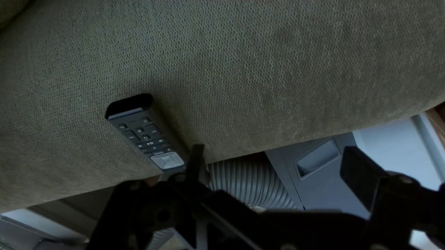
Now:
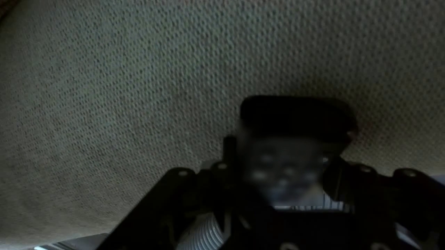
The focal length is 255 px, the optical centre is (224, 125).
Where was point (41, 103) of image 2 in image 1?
[34, 91]
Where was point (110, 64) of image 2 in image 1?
[85, 71]
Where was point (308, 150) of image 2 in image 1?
moved
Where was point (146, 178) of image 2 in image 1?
[101, 141]
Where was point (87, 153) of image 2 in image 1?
[63, 124]
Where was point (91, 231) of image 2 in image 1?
[51, 190]
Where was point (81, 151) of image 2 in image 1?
[59, 123]
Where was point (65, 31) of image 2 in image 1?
[57, 50]
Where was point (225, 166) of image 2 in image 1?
on the gripper
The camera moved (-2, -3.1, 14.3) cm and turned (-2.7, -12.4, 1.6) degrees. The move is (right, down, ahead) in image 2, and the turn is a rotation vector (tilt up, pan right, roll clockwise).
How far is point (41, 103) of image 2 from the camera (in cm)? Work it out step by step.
In image 1: (34, 91)
Lens distortion: small
With the camera's turn undone = (34, 91) rotated by (2.7, 12.4, -1.6) degrees = (107, 88)
Disparity in x = 107 - 41 = 66 px
Pixels from centre = 107 - 224 = -117 px
Depth = (focal length × move right - pixels from centre × move ahead) / disparity = (255 × (-2) - (-117) × 14.3) / 66 = (-510 - (-1673.1)) / 66 = 1163.1 / 66 = 17.6 cm
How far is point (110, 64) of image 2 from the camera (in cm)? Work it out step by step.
In image 1: (85, 71)
Lens distortion: small
With the camera's turn undone = (85, 71) rotated by (2.7, 12.4, -1.6) degrees = (147, 66)
Disparity in x = 147 - 110 = 37 px
Pixels from centre = 147 - 224 = -77 px
Depth = (focal length × move right - pixels from centre × move ahead) / disparity = (255 × (-2) - (-77) × 14.3) / 37 = (-510 - (-1101.1)) / 37 = 591.1 / 37 = 16.0 cm
